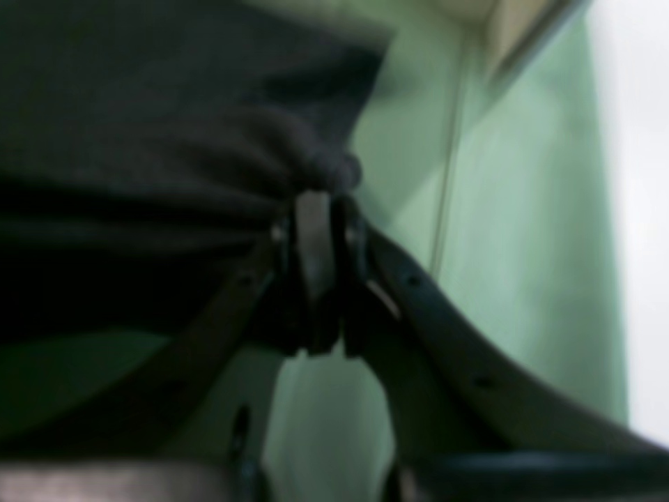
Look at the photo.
Q: am i right that the surface at column 432, row 390 is further from camera than the surface at column 511, row 31
A: No.
Q: Guess how far the surface at column 626, row 356 is from the lens. Give it in inches. Reply in plain English.
A: Close to 12.6 inches.
Q: Please report the distance between the lens and the surface at column 647, row 49. Give it in inches. Reply in plain English.
A: About 17.3 inches.
Q: As seen in the photo, which lies farther from the camera: the surface at column 483, row 81 or the surface at column 31, row 364? Reply in plain English.
A: the surface at column 483, row 81
Q: What's the depth to the surface at column 635, row 160 in inches? Reply in plain English.
A: It's 15.3 inches away.
Q: In three-dimensional space, how far apart are the surface at column 432, row 390 and the surface at column 626, row 356 in inches? Reply in plain English.
A: I get 13.8 inches.
Q: How far is the surface at column 647, row 49 from the surface at column 483, row 81 in inches? Reply in plain English.
A: Around 9.1 inches.
